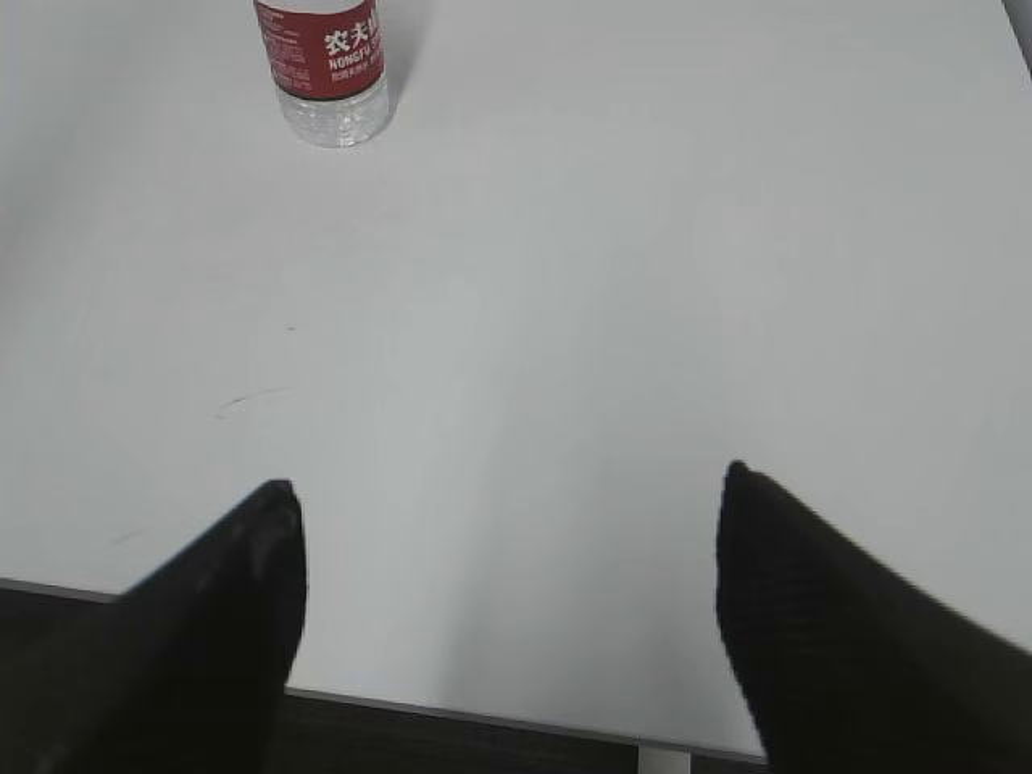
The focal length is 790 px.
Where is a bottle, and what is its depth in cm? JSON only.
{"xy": [324, 47], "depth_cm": 41.6}
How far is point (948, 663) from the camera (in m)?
0.072
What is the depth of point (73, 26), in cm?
52.7
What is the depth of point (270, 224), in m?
0.434
